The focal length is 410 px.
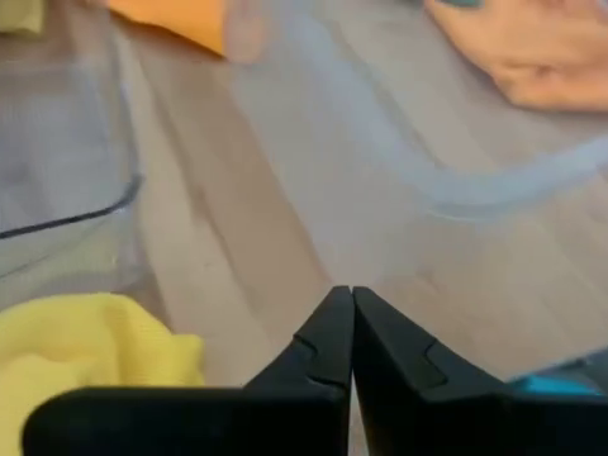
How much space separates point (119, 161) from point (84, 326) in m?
0.138

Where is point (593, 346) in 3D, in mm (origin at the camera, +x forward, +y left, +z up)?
(267, -195, -80)

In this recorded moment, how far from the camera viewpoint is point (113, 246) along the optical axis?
25.9 cm

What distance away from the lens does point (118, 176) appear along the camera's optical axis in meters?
0.285

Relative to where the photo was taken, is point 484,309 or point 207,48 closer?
point 484,309

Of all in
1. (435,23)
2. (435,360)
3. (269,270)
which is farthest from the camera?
(435,23)

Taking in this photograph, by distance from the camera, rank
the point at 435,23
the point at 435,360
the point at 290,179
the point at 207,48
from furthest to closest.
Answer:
the point at 435,23, the point at 207,48, the point at 290,179, the point at 435,360

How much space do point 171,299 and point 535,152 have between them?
0.325 meters

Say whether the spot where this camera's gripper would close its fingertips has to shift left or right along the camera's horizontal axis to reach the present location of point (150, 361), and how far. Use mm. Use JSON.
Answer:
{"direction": "left", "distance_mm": 87}

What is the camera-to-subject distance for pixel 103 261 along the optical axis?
0.828 ft

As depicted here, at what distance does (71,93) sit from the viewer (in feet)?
1.038

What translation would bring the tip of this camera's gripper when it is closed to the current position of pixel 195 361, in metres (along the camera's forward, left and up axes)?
(0.104, 0.070, -0.050)

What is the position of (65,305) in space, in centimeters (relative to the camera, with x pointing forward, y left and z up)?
(19.1, 11.0, -3.6)

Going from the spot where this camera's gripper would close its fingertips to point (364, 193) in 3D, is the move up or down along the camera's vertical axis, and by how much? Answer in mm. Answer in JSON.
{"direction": "up", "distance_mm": 45}

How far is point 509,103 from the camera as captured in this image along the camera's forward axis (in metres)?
0.387

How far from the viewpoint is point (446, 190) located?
12.61 inches

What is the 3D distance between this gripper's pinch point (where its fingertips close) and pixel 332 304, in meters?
0.019

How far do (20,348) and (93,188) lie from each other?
0.129 m

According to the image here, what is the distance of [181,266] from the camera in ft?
0.846

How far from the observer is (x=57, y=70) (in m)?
0.325

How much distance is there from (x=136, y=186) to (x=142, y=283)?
0.236ft

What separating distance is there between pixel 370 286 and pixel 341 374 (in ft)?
0.693

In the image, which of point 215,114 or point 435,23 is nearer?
point 215,114

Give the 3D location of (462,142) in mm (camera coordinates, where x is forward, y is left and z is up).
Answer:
(351, -138, 74)

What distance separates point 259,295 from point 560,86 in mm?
346

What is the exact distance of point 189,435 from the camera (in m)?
0.036

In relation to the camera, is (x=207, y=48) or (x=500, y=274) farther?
(x=207, y=48)
